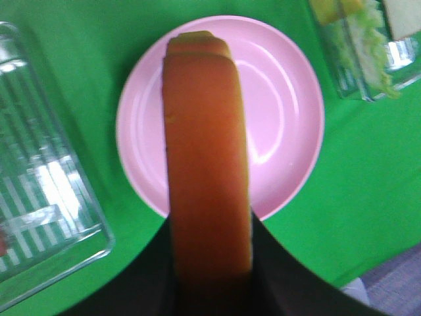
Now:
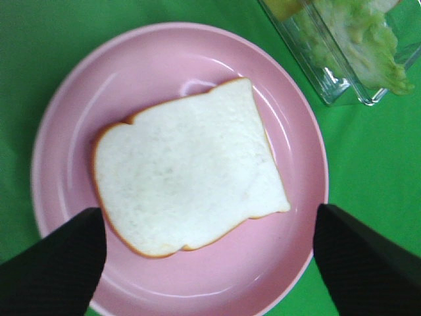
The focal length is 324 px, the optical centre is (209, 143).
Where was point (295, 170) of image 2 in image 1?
[301, 138]
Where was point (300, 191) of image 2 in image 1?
[301, 154]
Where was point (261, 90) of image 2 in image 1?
[290, 74]
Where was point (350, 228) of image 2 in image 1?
on the gripper
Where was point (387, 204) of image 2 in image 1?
[371, 185]
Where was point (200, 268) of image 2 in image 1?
hidden
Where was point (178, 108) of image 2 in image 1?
hidden
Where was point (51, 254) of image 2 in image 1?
on the gripper
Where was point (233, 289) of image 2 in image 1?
hidden
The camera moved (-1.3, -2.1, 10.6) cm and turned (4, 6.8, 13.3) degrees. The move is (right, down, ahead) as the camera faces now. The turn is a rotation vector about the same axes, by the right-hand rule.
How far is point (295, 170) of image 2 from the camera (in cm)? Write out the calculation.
Match in image 1: (301, 138)
Lens distortion: small
With the camera's turn undone = (301, 138) rotated by (-4, -6.8, -13.3) degrees = (260, 144)
Parallax in x = 260 - 295 = -35 px
Pixels from centre = 260 - 209 = 51 px
Depth = (focal length * move right - pixels from centre * move ahead) / parallax = (324 * (-1.3) - 51 * 10.6) / (-35) = (-421.2 - 540.6) / (-35) = -961.8 / (-35) = 27.5 cm
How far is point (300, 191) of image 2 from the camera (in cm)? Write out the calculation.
Match in image 1: (301, 154)
Lens distortion: small
With the camera's turn undone = (301, 154) rotated by (-4, -6.8, -13.3) degrees = (264, 159)
Parallax in x = 264 - 300 = -36 px
Pixels from centre = 264 - 209 = 55 px
Depth = (focal length * move right - pixels from centre * move ahead) / parallax = (324 * (-1.3) - 55 * 10.6) / (-36) = (-421.2 - 583) / (-36) = -1004.2 / (-36) = 27.9 cm
